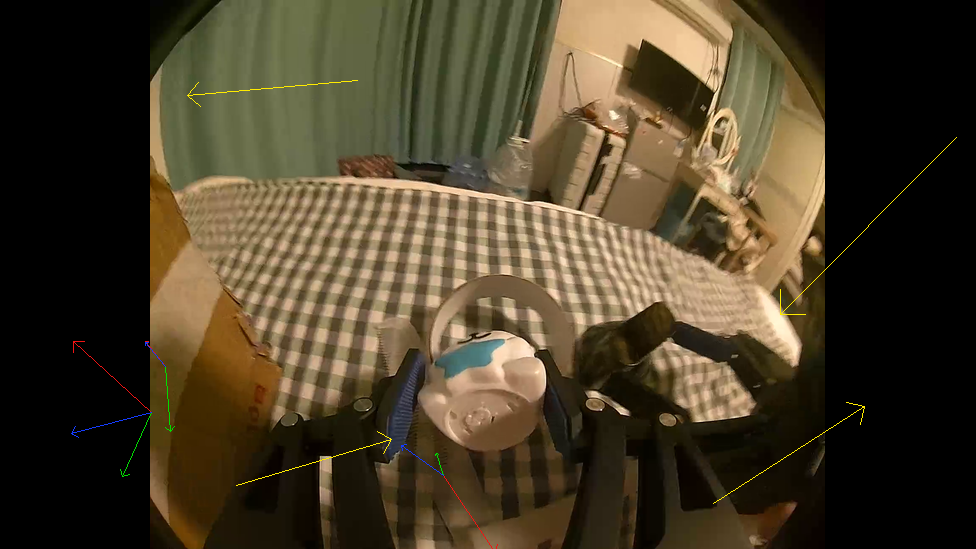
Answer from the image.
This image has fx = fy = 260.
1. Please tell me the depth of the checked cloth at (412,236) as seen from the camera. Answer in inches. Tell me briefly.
About 8.4 inches from the camera.
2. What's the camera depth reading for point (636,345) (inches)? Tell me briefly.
Roughly 5.1 inches.
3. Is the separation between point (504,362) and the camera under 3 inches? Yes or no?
No.
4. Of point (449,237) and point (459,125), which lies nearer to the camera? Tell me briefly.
point (449,237)
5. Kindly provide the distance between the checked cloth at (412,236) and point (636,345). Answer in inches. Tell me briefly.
~7.4 inches
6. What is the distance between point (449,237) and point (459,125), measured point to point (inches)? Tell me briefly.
Around 66.3 inches.
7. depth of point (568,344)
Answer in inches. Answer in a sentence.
It's roughly 5.9 inches from the lens.
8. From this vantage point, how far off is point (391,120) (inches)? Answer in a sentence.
It's 53.9 inches away.
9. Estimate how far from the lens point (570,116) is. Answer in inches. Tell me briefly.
Maybe 51.0 inches.
